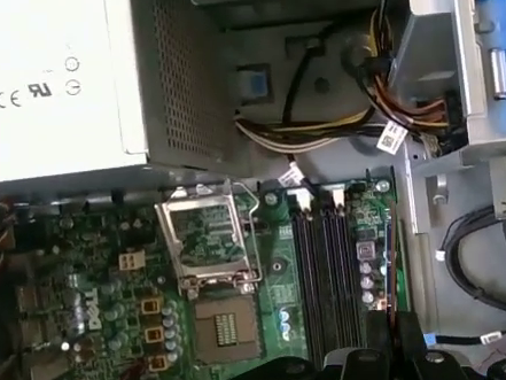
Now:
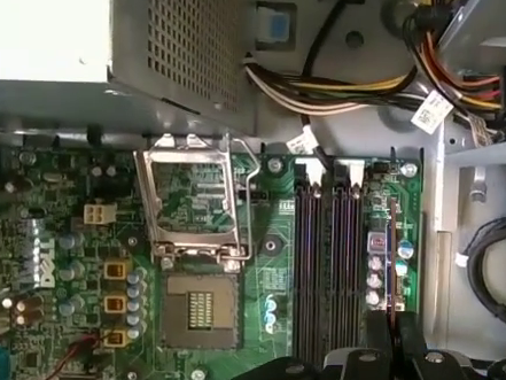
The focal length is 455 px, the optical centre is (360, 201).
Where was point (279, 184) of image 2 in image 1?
[276, 214]
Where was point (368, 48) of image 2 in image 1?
[334, 90]
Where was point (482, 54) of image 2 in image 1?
[424, 85]
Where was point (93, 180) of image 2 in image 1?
[122, 234]
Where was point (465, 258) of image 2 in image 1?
[442, 253]
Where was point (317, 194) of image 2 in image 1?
[309, 217]
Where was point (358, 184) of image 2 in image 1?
[341, 204]
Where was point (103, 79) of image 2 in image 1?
[143, 162]
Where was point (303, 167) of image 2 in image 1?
[294, 196]
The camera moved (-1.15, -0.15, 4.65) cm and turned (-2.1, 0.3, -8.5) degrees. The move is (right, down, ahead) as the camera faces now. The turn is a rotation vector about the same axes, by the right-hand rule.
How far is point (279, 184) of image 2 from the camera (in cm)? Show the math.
In image 1: (276, 214)
Lens distortion: small
Without the rotation = (276, 214) rotated by (2.1, -0.3, 8.5) degrees = (274, 185)
Disparity in x = 274 - 279 = -5 px, too small to triangulate
Depth by eye ≈ 24.3 cm
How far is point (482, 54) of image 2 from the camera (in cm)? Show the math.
In image 1: (424, 85)
Lens distortion: small
Without the rotation = (424, 85) rotated by (2.1, -0.3, 8.5) degrees = (440, 78)
Disparity in x = 440 - 482 = -42 px
Pixels from centre = 440 - 360 = 80 px
Depth = (focal length × move right - pixels from centre × move ahead) / disparity = (455 × (-1.15) - 80 × 4.65) / (-42) = (-523.25 - 372) / (-42) = -895.25 / (-42) = 21.3 cm
